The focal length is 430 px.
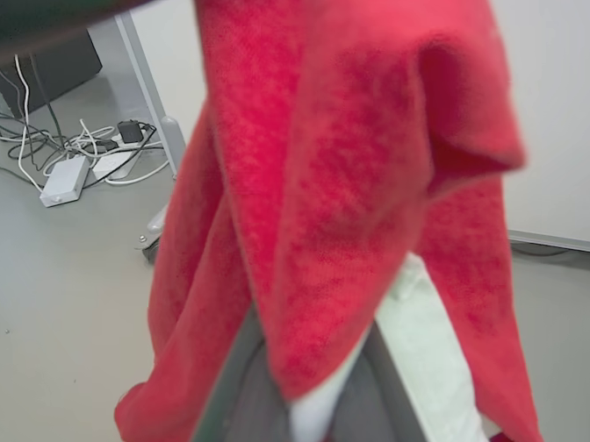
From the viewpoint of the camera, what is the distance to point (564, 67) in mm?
522

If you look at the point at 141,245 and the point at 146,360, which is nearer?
the point at 146,360

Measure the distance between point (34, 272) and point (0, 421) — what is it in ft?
1.179

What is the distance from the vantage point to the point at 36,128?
62.33 inches

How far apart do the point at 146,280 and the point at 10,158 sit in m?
0.910

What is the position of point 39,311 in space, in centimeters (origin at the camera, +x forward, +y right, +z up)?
(85.0, -50.2, -17.9)

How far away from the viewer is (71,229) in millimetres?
1055

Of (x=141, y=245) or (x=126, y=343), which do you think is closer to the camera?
(x=126, y=343)

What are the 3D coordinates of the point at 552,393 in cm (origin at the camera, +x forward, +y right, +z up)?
(56.0, 35.3, -23.7)

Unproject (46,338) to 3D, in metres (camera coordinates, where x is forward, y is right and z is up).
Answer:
(0.795, -0.456, -0.216)

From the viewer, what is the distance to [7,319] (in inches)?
33.46

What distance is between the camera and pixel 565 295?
2.226ft

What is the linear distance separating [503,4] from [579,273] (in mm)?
470

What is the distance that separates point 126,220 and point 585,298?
965 millimetres

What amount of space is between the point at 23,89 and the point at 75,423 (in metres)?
1.405

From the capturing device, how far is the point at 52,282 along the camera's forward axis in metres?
0.915

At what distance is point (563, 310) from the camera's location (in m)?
0.656

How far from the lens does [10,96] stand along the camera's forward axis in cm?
158.6

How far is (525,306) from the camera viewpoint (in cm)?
67.4

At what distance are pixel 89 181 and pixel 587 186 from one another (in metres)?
1.184
